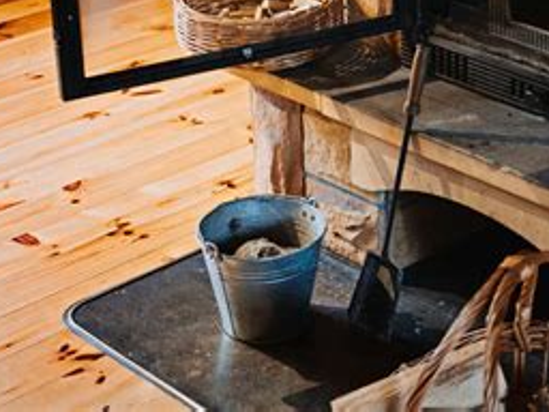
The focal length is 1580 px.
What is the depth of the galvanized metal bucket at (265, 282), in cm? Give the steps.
Opposite edges: (261, 194), (261, 343)
Actual size ~ 26.6 cm
Size in the image = 343 - 194 = 149 px
Depth = focal length * actual size / size in the image = 1580 * 26.6 / 149 = 282.1 cm
